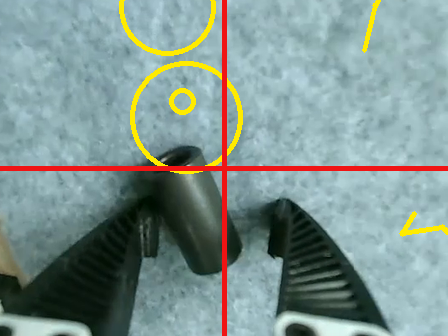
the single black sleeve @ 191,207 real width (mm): 17
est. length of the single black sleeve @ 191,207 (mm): 37
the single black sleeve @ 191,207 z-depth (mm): 101
